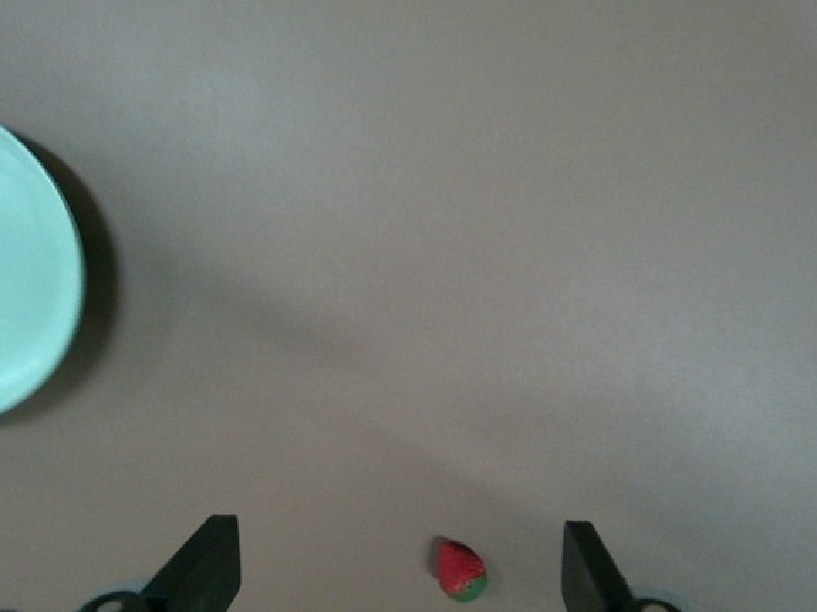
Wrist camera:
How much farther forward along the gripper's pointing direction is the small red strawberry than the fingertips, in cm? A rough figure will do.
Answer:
17 centimetres.
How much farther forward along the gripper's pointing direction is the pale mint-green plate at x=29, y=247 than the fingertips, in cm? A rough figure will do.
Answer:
19 centimetres.
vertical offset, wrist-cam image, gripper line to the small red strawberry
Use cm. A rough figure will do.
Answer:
10 centimetres down.
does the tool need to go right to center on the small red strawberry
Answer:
Yes.
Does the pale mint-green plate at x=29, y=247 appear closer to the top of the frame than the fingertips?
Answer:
Yes.
